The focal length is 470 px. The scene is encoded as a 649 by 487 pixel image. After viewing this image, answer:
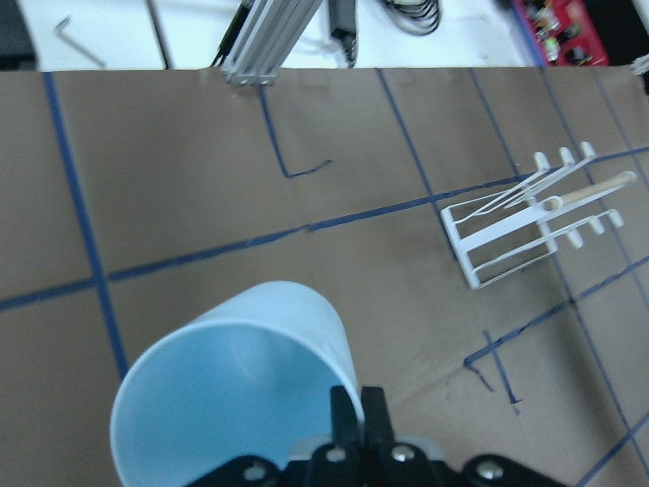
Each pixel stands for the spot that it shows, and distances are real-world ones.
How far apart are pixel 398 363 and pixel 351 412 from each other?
1.625 feet

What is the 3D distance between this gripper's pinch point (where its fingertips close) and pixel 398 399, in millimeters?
463

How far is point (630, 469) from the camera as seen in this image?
30.48 inches

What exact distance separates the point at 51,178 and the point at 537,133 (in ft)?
2.871

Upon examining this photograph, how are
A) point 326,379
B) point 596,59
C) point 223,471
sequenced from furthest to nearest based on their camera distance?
point 596,59 → point 326,379 → point 223,471

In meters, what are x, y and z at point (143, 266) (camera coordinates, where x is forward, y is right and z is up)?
(0.496, -0.193, -0.022)

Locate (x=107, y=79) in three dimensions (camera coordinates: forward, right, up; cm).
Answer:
(54.1, -25.2, 19.1)

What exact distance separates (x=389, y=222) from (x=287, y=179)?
16.7 cm

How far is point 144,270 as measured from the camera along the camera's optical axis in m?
0.495

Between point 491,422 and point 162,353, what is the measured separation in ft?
2.010

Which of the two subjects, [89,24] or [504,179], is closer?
[89,24]

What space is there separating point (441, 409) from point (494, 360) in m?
0.132

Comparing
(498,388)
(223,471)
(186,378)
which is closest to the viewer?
(223,471)

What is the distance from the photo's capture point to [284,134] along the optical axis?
642mm

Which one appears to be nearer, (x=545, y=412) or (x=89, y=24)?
(x=89, y=24)

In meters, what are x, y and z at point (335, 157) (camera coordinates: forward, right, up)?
(0.674, 0.012, 0.126)

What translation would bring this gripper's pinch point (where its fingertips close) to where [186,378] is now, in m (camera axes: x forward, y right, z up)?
(0.015, -0.065, 0.008)

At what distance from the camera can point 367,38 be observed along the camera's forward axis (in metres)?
0.910

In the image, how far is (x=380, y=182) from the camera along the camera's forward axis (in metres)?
0.704

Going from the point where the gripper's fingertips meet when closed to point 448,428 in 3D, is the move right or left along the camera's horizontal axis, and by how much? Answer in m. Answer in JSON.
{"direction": "right", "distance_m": 0.148}

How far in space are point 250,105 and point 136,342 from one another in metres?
0.338

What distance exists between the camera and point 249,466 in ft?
0.345

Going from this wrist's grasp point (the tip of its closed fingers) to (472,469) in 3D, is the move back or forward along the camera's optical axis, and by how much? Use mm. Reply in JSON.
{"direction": "back", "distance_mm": 54}

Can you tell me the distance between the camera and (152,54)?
663mm

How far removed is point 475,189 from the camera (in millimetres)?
809

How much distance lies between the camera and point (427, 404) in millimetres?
615
